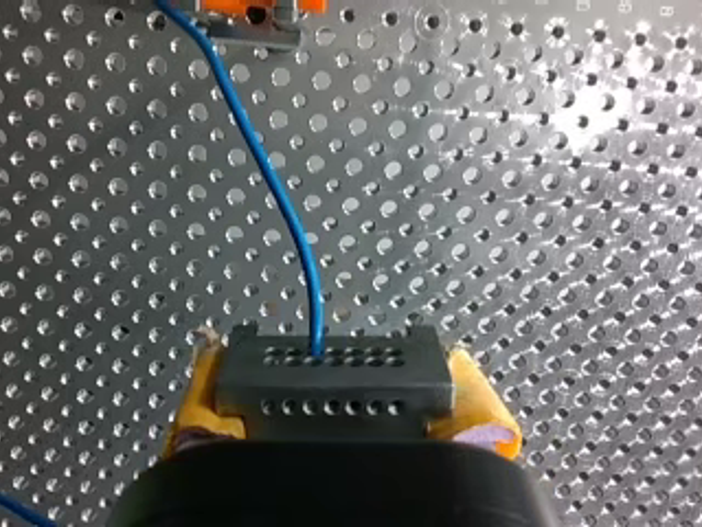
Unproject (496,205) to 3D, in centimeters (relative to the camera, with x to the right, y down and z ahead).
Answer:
(7.5, -3.0, 34.6)

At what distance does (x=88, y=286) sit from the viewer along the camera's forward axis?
0.35 meters

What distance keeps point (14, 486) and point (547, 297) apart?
12.84 inches

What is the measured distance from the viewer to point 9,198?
33.4 centimetres

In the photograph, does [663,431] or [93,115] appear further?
[663,431]

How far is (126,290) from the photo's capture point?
35.0 centimetres

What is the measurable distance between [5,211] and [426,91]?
8.78 inches

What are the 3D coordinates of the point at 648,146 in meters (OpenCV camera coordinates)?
(0.149, -0.059, 0.341)

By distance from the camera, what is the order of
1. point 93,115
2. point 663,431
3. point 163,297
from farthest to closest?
point 663,431 > point 163,297 > point 93,115

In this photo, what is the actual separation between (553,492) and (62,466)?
0.29 m

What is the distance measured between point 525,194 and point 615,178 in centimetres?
4.6

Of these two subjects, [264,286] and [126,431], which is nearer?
[264,286]

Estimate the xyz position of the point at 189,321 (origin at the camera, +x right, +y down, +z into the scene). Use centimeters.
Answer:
(-8.8, 3.2, 35.6)

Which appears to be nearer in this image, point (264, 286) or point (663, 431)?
point (264, 286)

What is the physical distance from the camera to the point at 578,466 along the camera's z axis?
39.3 cm

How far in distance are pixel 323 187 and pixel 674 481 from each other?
0.893 feet

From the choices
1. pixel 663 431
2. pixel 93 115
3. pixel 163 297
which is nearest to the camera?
pixel 93 115

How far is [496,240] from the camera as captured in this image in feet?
1.15

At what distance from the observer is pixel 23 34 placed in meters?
0.31

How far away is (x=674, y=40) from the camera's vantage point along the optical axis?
32.8 cm

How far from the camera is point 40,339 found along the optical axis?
1.168 feet

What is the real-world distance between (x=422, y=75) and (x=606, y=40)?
0.09m

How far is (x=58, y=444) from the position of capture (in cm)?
37.4
